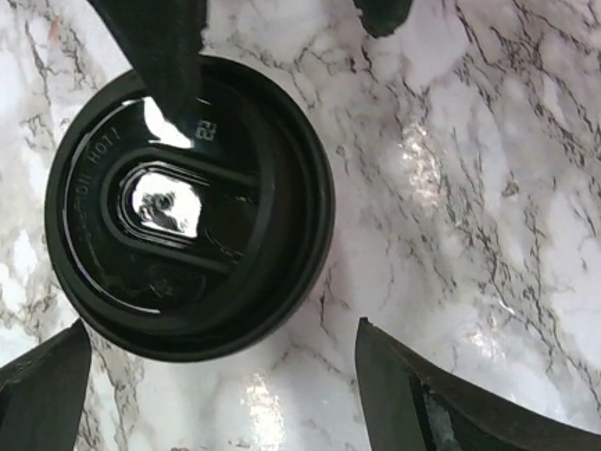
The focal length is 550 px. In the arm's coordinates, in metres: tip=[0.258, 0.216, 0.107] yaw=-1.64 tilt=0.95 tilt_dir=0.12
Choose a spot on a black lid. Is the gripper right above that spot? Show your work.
Black lid: pixel (190, 232)
Where the gripper would land: (222, 342)
Gap right in the picture ≈ -0.005 m
Gap up in the picture ≈ 0.030 m
Picture right, in the arm's axes = (cos(yaw), sin(yaw)) = (cos(-1.64), sin(-1.64)) = (-0.069, -0.998)
Picture up, in the arm's axes = (-sin(yaw), cos(yaw)) = (0.998, -0.069)
Move = gap right × picture right + gap up × picture up = -0.005 × (-0.069, -0.998) + 0.030 × (0.998, -0.069) = (0.030, 0.003) m
New position = tip + move = (0.258, 0.216) + (0.030, 0.003) = (0.288, 0.219) m
Distance to move = √(0.030² + 0.003²) = 0.030 m
Lined up (within 0.02 m)? 0.030 ≥ 0.02, so no
